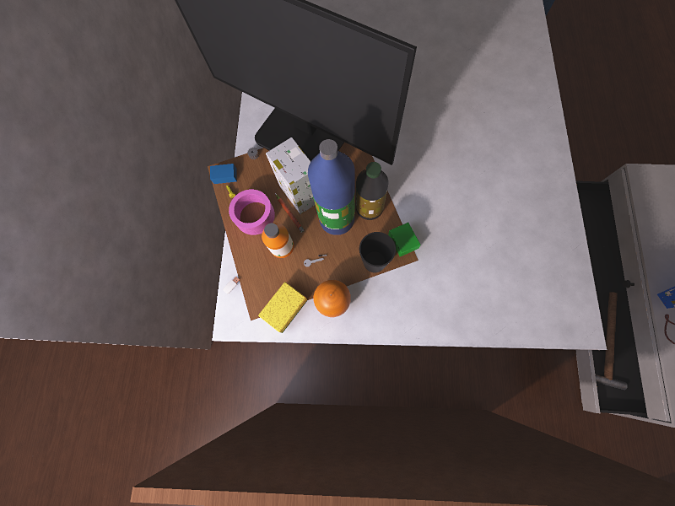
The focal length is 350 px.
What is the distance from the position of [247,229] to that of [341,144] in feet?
1.088

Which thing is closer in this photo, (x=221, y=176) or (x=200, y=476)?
(x=200, y=476)

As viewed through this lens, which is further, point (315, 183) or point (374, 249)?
point (374, 249)

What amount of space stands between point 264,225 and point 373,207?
264 millimetres

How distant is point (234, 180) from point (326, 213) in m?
0.314

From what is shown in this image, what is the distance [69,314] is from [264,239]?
19.24 inches

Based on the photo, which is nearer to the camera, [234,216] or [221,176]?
[234,216]

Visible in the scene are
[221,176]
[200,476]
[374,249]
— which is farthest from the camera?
[221,176]

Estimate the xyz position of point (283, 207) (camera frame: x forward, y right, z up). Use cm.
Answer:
(88.5, -13.4, 11.5)

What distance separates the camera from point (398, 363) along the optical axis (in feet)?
5.123

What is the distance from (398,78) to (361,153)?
34.5 cm

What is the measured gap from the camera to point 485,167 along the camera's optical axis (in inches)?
35.53

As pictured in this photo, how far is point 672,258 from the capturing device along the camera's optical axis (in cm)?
120.1

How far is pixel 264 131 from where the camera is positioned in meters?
0.949

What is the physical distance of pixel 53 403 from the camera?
1.578 m

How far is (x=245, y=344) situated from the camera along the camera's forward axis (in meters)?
1.614

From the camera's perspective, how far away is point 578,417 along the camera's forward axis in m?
1.469

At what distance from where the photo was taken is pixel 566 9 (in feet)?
6.814

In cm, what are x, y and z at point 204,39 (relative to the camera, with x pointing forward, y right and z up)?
(79.5, -29.8, 48.0)

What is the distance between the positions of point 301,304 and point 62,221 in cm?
56.6

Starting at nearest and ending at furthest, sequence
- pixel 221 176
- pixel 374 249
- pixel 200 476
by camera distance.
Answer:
pixel 200 476, pixel 374 249, pixel 221 176

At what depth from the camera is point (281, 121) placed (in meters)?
0.956

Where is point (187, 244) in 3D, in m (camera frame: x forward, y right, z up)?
(1.384, -0.586, 0.035)
